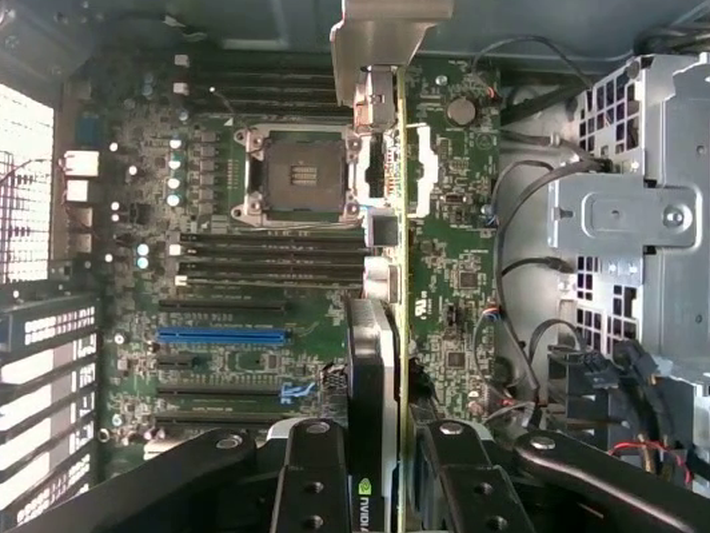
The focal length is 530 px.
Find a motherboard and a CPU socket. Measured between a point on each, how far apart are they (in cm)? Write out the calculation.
Motherboard: at (232, 213), depth ≈ 38.0 cm
CPU socket: at (300, 166), depth ≈ 38.2 cm
Difference in the image plane ≈ 6.0 cm
Depth difference = 38.2 − 38.0 = 0.2 cm
Distance = √(difference in the image plane² + depth difference²) = √(6.0² + 0.2²) = 6.0 cm
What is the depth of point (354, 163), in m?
0.378
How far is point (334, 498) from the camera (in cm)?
8.1
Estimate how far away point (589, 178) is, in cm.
30.7
